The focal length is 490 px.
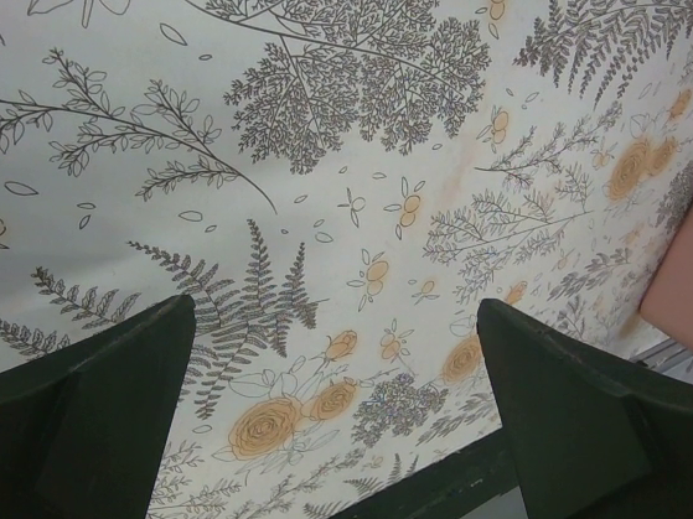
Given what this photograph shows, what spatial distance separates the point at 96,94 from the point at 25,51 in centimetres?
1.9

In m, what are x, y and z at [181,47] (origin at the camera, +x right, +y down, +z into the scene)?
(-0.049, -0.063, 0.142)

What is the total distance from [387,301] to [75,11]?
0.599 feet

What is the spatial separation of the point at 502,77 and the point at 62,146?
0.601ft

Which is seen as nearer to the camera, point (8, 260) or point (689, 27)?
point (8, 260)

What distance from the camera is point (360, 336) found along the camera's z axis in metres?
0.256

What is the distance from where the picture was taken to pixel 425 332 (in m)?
0.289

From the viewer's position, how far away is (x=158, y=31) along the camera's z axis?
0.137m

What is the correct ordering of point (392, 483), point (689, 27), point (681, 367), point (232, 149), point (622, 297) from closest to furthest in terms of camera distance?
point (232, 149)
point (689, 27)
point (392, 483)
point (622, 297)
point (681, 367)

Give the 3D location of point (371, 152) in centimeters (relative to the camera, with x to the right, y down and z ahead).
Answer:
(1.0, -4.4, 20.1)

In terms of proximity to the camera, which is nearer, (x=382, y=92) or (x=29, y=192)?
(x=29, y=192)

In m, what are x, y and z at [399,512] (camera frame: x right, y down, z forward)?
(0.043, 0.205, 0.397)

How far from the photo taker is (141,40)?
136 mm

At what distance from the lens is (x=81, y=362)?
9.1 cm

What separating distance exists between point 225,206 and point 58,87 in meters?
0.064

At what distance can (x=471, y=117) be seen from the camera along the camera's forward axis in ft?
0.733

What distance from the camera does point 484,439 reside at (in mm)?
420

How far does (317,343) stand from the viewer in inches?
9.47

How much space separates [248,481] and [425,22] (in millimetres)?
240

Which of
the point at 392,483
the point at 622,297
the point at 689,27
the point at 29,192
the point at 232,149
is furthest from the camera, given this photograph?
the point at 622,297

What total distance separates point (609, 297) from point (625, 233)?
7.1 centimetres

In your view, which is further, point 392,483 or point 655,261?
point 655,261

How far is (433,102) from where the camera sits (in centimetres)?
20.6
